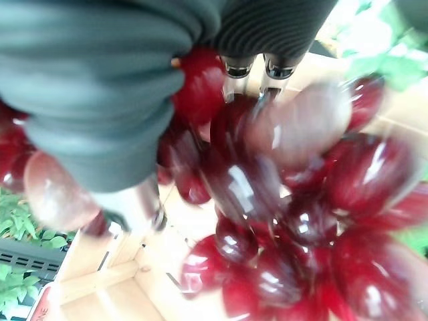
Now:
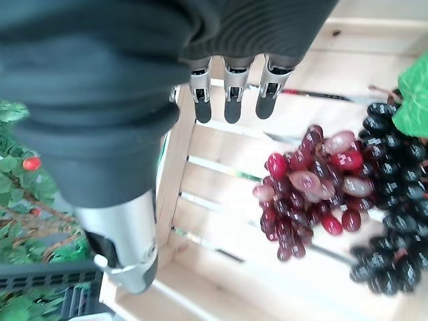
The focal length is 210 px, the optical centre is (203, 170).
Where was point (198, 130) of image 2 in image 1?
hidden
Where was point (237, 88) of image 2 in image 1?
moved
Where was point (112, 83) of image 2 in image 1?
on the gripper
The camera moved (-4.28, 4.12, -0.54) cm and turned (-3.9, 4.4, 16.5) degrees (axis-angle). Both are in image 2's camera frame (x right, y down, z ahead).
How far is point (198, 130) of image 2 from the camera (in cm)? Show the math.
In image 1: hidden, so can't triangulate
Depth by eye ≈ 33.7 cm
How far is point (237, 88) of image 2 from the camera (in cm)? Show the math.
In image 1: it moved, so can't triangulate
Depth by eye ≈ 16.3 cm
